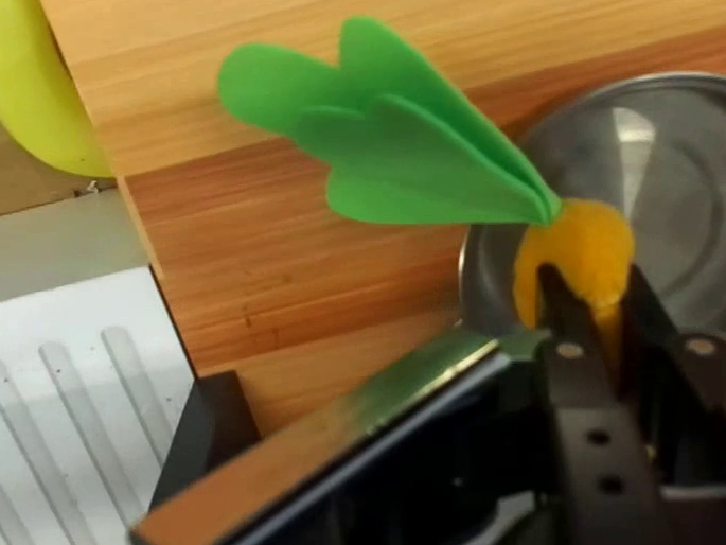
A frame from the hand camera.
Q1. camera distance: the carrot near x=581, y=242 less than the spot at x=295, y=74? (Y/N)
A1. Y

Q2. Does the camera see the spot at x=245, y=517 at a greater distance than the spot at x=284, y=193? (Y/N)
A2. N

Q3. Can you tell how far the spot at x=179, y=248 is from the camera? Tell me briefly.
A3. The spot at x=179, y=248 has a depth from the camera of 22.0cm.

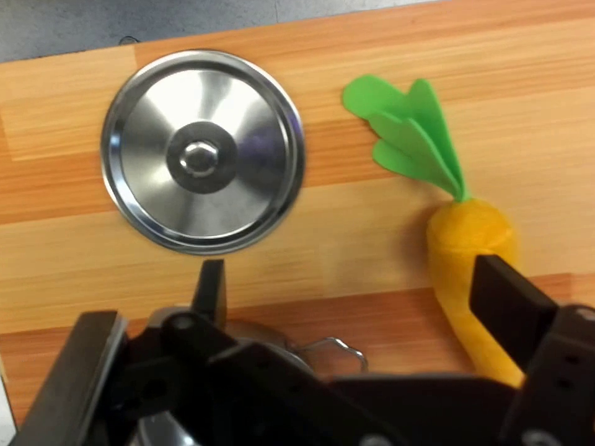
Q4. Can you tell how far the silver lid near x=206, y=214 is from the camera? Tell me briefly.
A4. The silver lid near x=206, y=214 has a depth from the camera of 22.7cm.

